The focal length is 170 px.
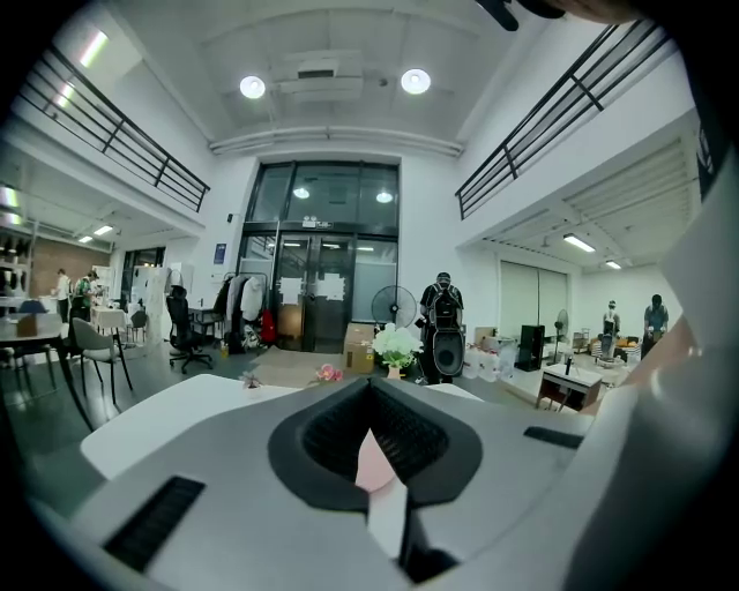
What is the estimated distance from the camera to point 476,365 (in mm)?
2883

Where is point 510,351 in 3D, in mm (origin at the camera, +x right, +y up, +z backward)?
(3091, -1278, -3080)

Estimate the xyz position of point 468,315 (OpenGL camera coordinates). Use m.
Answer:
(2.266, -0.523, -3.647)

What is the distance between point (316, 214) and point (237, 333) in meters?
3.18

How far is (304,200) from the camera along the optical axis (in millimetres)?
3922

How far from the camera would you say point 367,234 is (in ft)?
12.61

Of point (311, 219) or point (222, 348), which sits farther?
point (311, 219)

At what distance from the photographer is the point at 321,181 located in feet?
13.03

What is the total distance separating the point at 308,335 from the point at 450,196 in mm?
4687

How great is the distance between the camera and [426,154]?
12.424 feet

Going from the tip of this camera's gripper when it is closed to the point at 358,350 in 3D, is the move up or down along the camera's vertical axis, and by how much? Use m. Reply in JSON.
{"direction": "down", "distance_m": 0.909}

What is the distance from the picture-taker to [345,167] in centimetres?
402.3

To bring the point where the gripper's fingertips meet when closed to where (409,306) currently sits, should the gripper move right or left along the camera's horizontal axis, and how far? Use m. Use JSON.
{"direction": "right", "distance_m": 0.810}

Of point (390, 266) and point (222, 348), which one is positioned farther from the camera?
point (390, 266)

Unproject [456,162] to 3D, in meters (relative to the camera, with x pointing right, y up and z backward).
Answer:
(2.375, 3.521, -3.774)

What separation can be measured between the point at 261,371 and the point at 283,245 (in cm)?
271.2

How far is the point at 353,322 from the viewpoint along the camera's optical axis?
148.56 inches

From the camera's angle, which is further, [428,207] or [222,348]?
[428,207]

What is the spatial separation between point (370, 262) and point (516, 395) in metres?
3.79

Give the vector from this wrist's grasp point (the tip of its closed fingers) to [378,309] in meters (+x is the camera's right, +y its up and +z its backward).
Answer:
(0.194, -0.303, -3.480)

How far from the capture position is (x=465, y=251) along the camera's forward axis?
3.72 meters

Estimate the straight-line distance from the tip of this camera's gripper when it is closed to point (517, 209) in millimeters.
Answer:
3055

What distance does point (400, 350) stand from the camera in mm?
603

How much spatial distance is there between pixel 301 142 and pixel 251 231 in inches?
104.82

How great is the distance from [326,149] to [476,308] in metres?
5.30
